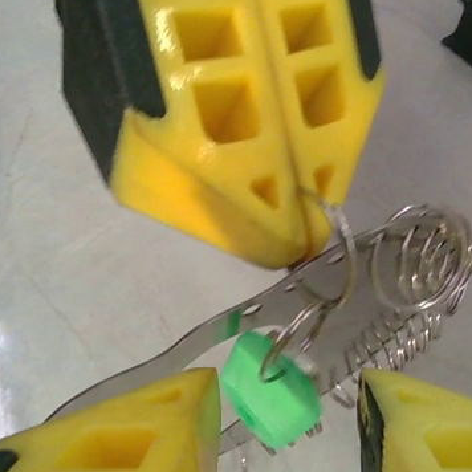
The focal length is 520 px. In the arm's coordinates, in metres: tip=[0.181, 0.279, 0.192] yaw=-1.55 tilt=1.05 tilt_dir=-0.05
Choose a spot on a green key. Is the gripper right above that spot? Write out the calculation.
Green key: at (277, 403)
Going straight down, the gripper lands at: (288, 398)
Error right in the picture ≈ -0.002 m
Error up in the picture ≈ 0.000 m
Picture right, in the arm's axes = (cos(yaw), sin(yaw)) = (cos(-1.55), sin(-1.55)) = (0.021, -1.000)
Picture up, in the arm's axes = (-sin(yaw), cos(yaw)) = (1.000, 0.021)
Move = error right * picture right + error up * picture up = -0.002 * (0.021, -1.000) + 0.000 * (1.000, 0.021) = (0.000, 0.002) m
Goal = tip + move = (0.181, 0.279) + (0.000, 0.002) = (0.181, 0.281) m
Length of the move = sqrt(0.000^2 + 0.002^2) = 0.002 m
Lined up (within 0.02 m)? 0.002 < 0.02, so yes
